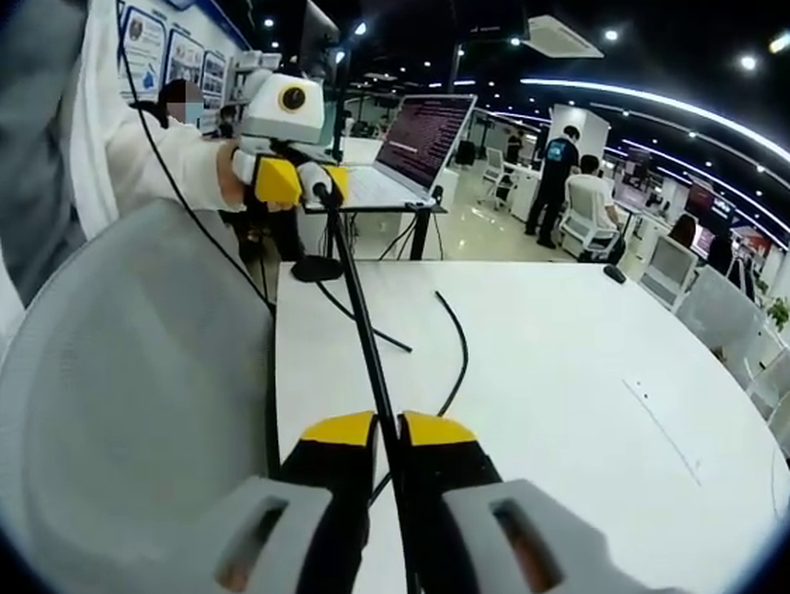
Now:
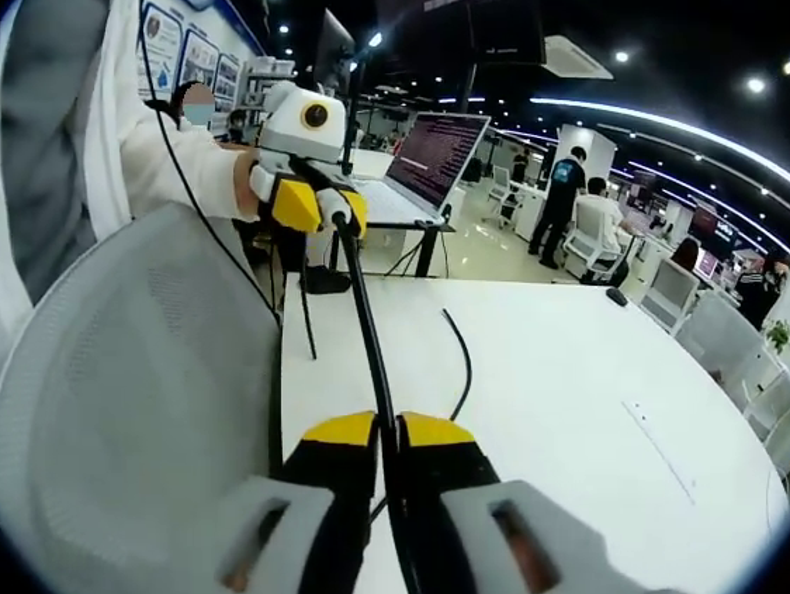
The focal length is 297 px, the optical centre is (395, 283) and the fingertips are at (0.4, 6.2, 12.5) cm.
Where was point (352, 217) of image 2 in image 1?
[333, 187]
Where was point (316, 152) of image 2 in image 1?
[297, 134]
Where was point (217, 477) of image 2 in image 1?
[213, 473]
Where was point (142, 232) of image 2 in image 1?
[130, 229]
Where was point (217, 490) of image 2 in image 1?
[214, 484]
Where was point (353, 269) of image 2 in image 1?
[343, 251]
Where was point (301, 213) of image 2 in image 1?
[282, 186]
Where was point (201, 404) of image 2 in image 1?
[196, 398]
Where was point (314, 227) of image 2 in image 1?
[295, 198]
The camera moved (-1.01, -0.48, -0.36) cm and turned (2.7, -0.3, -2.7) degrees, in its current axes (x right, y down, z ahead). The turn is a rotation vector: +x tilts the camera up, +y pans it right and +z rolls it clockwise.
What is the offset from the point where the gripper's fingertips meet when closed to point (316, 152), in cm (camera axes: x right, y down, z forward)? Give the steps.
Same point in image 1: (297, 134)
Lens distortion: too large to triangulate
Estimated depth ≈ 24.6 cm
Right of the camera ≈ -7.1 cm
Down from the camera ≈ -11.9 cm
Offset = (right, down, depth) − fingertips = (-7.1, -11.9, 24.6) − (0.4, 6.2, 12.5) = (-7.5, -18.1, 12.1) cm
Would closing now pinch that exact spot? no
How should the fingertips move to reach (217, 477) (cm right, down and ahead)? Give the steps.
Same point in image 1: (213, 473)
Lens distortion: too large to triangulate
Estimated depth ≈ 18.0 cm
Right of the camera ≈ -15.4 cm
Down from the camera ≈ 16.8 cm
Offset = (right, down, depth) − fingertips = (-15.4, 16.8, 18.0) − (0.4, 6.2, 12.5) = (-15.8, 10.6, 5.5) cm
Would closing now pinch that exact spot? no
